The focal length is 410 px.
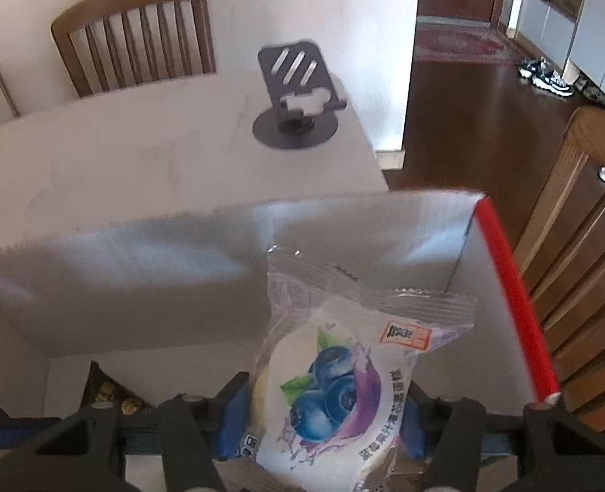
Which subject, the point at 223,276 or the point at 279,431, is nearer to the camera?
the point at 279,431

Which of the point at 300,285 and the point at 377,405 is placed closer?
the point at 377,405

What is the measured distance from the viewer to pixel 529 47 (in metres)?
2.160

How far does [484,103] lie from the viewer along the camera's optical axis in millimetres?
1782

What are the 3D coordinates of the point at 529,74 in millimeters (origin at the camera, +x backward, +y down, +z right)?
(-1907, -999, 1249)

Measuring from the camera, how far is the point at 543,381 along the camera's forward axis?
0.384 feet

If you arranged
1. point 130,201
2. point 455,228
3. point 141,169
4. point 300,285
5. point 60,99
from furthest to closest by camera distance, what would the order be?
1. point 60,99
2. point 141,169
3. point 130,201
4. point 455,228
5. point 300,285

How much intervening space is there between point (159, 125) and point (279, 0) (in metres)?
0.775

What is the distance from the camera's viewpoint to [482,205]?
0.166 metres

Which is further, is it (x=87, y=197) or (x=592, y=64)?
(x=592, y=64)

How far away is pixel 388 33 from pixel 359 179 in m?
0.934

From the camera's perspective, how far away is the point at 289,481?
0.108 m

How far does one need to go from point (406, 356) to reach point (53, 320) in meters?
0.204

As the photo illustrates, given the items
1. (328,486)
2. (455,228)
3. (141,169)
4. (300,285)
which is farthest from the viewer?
(141,169)

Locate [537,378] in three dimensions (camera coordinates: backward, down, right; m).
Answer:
(-0.120, 0.045, 0.082)

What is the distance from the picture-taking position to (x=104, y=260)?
0.591ft

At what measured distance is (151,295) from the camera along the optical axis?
0.204 meters

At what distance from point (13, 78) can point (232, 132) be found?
1.146m

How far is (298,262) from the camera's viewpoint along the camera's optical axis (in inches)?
5.93

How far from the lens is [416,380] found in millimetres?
222

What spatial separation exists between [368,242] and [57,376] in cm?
22.2

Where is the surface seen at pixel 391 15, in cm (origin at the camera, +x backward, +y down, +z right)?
(-100.9, -65.7, 24.1)

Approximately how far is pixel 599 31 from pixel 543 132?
70.8cm
